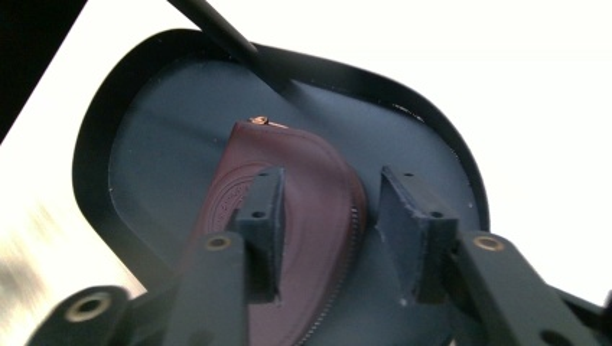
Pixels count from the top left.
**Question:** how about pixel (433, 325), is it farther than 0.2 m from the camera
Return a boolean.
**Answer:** false

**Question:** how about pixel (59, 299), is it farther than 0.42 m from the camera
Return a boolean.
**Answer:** false

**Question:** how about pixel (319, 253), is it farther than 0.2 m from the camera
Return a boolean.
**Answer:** false

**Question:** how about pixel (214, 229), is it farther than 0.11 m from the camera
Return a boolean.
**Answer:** true

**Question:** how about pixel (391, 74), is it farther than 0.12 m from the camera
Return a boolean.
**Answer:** true

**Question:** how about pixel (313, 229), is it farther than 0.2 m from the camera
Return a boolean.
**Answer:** false

